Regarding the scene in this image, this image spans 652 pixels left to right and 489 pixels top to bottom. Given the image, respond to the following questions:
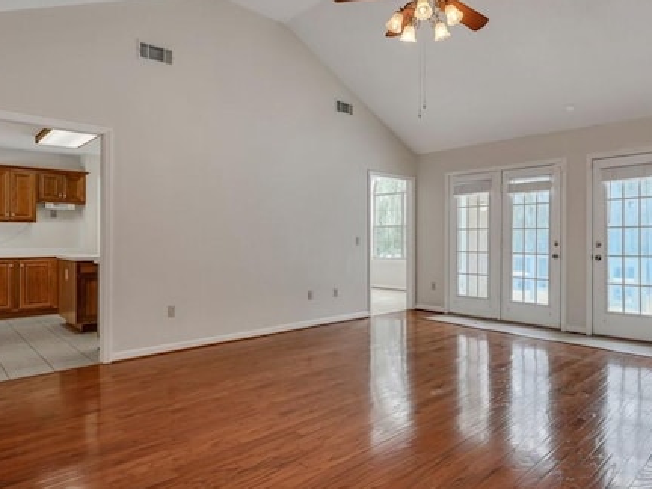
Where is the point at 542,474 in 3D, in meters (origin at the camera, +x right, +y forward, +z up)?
(1.10, 2.18, -1.17)

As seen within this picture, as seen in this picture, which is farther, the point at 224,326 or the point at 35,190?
the point at 35,190

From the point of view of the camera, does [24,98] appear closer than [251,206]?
Yes

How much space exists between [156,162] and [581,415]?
14.4 ft

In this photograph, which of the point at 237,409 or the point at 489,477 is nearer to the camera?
the point at 489,477

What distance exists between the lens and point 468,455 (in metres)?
2.41

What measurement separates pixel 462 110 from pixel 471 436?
4497mm

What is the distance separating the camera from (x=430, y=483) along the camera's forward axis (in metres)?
2.15

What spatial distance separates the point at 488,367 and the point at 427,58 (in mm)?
3567

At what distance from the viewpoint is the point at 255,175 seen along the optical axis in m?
5.49

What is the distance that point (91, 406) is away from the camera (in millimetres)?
3383

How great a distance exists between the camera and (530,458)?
92.5 inches

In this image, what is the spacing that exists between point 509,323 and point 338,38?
4386 mm

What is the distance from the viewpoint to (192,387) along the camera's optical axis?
3748mm

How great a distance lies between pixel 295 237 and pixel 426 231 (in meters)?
2.49

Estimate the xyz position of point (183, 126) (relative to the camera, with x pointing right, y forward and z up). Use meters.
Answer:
(-1.48, 4.91, 1.25)

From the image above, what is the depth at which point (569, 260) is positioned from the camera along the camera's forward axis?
5.45 meters

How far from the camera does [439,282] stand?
7.05m

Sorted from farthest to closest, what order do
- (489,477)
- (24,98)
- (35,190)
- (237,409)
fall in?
(35,190)
(24,98)
(237,409)
(489,477)

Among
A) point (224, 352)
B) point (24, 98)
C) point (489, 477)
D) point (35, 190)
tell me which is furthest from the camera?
point (35, 190)

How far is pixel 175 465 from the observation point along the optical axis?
2463 mm

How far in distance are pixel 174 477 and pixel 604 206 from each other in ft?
17.2

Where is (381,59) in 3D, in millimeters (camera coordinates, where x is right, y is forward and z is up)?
(707, 5567, 2314)
